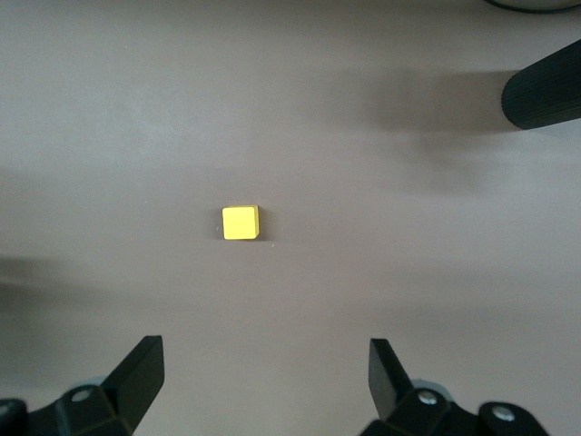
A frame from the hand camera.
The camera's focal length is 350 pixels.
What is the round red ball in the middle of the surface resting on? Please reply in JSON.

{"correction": "The object is a yellow block, not a round red ball", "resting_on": "a plain greyish surface"}

Tell me the distance from the viewpoint to the surface at (464, 335). Give it in centimeters.

60.7 cm

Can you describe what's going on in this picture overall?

A small yellow block sits by itself on a plain greyish surface. Two black gripper fingers reach in from the bottom corners, and a dark cylindrical object pokes in from the upper right. Soft shadows fall across the surface.

I want to know how far the surface at (201, 350) is from the camera. Give it in centimeters.

62.4 cm

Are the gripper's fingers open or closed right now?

The gripper's fingers are open, spread wide apart.

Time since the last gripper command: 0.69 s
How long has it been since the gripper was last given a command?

0.69 s

